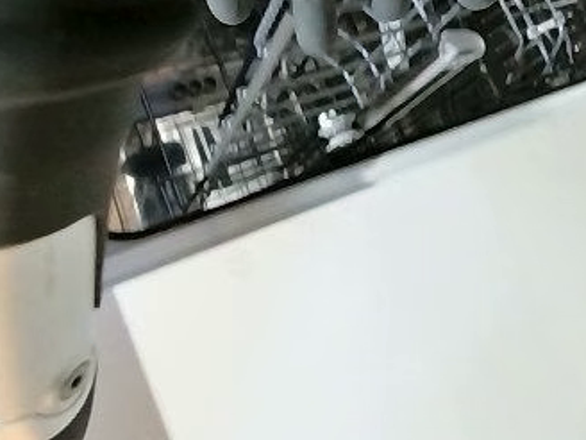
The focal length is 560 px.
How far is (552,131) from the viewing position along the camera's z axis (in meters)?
0.365

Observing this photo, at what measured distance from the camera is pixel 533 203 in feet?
1.131

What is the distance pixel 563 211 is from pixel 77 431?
333mm

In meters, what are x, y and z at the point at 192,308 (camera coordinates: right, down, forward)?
(-0.045, 0.039, 0.262)

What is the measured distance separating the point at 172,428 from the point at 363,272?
0.377ft

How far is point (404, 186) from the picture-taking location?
31.6 centimetres

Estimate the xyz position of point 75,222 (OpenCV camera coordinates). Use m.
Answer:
(-0.024, 0.000, 0.065)

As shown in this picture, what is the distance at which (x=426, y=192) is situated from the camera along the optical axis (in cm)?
32.0

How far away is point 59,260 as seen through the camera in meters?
0.067

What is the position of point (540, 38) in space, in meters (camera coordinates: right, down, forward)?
(0.220, -0.161, 0.481)

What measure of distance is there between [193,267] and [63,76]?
21.8 centimetres

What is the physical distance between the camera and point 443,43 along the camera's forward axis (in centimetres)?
26.7

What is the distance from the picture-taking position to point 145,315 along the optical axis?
0.253 m

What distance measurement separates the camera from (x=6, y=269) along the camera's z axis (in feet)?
0.212

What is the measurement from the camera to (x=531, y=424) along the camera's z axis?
0.311 meters
